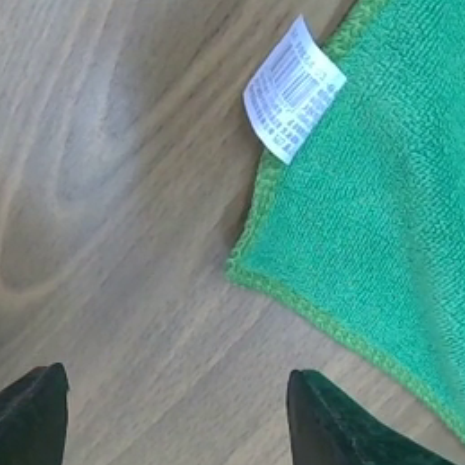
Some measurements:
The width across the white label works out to 19 mm.
